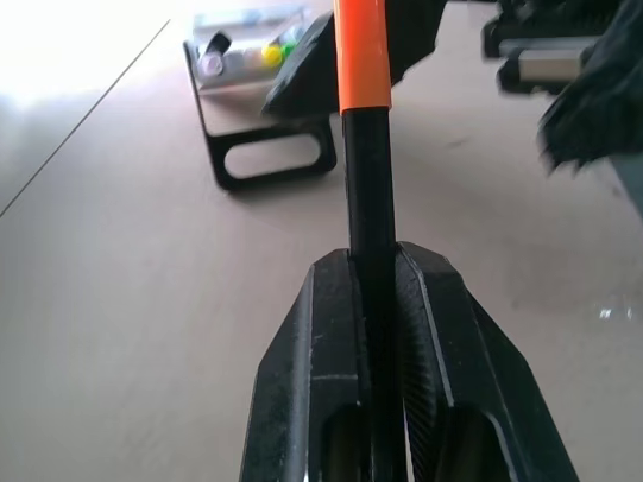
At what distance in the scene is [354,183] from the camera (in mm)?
89

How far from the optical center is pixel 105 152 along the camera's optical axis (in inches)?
12.11

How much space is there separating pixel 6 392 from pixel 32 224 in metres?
0.106

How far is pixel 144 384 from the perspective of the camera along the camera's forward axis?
191 millimetres

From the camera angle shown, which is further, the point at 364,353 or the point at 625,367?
the point at 625,367

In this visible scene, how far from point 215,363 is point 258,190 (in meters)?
0.120

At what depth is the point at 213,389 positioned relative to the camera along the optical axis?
7.48 inches

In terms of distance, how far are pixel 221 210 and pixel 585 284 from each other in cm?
20.0

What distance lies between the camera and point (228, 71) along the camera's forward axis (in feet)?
0.840

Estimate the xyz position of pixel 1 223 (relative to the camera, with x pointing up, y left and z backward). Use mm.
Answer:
(10, 176, -257)

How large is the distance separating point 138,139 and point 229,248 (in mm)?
128

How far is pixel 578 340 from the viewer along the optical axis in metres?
0.213

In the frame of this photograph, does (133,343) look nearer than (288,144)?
Yes

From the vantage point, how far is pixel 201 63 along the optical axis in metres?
0.257

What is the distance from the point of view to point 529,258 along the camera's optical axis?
0.251m

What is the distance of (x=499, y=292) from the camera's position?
0.763 ft

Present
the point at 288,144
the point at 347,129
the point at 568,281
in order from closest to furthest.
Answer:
1. the point at 347,129
2. the point at 568,281
3. the point at 288,144

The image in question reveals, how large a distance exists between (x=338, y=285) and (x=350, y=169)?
24mm

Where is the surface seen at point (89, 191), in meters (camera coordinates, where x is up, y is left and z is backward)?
(0.029, 0.138, -0.280)

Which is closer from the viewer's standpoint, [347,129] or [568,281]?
[347,129]

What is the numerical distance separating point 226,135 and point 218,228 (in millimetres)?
60

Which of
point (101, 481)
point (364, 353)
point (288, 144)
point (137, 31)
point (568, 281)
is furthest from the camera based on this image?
point (137, 31)

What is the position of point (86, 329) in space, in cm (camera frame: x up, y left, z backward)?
(-3.9, 10.5, -20.9)
